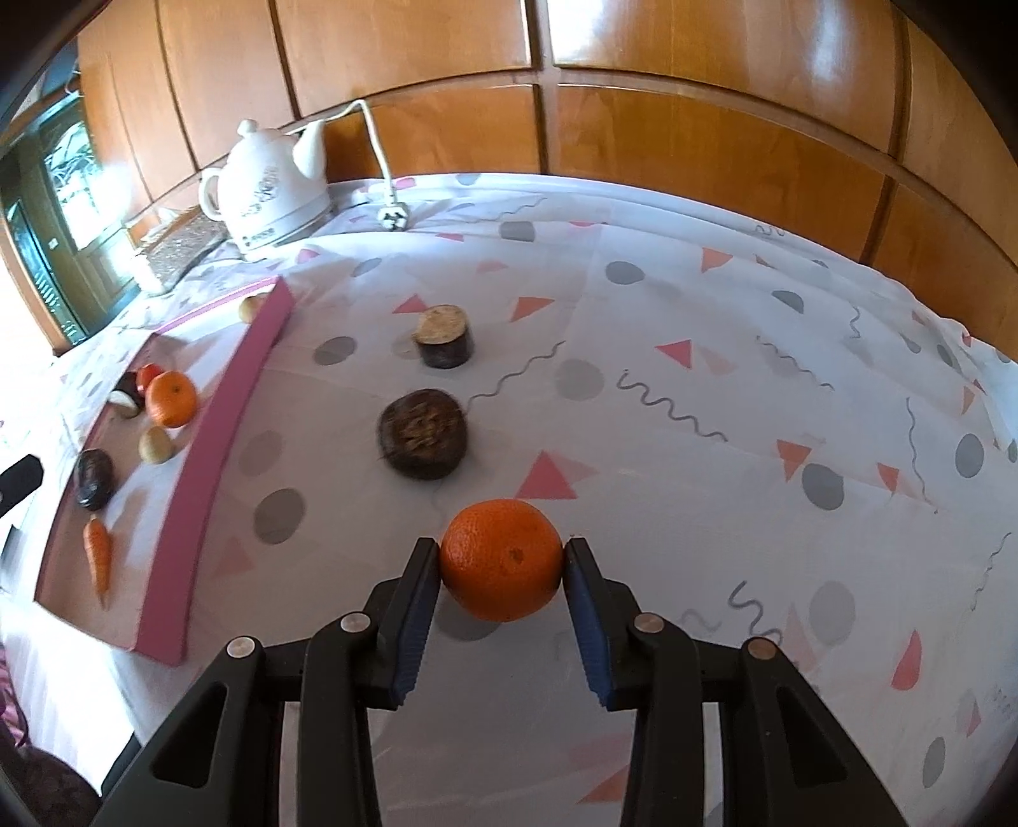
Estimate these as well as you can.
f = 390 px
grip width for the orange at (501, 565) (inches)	1.5
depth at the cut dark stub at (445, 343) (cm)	20.3
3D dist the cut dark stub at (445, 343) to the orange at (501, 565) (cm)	13.5
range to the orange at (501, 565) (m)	0.104
